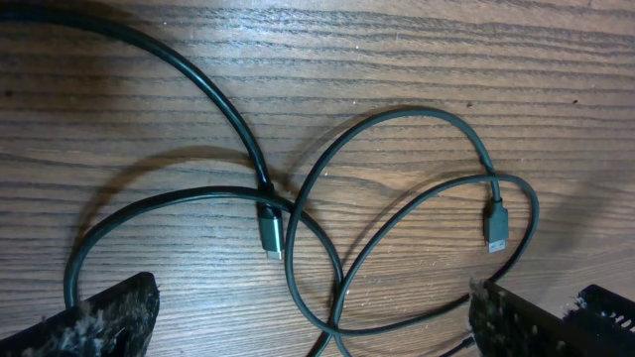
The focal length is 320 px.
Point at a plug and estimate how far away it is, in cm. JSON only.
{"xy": [494, 212], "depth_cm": 20.6}
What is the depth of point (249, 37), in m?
0.12
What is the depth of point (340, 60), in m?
0.13
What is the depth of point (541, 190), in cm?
22.7
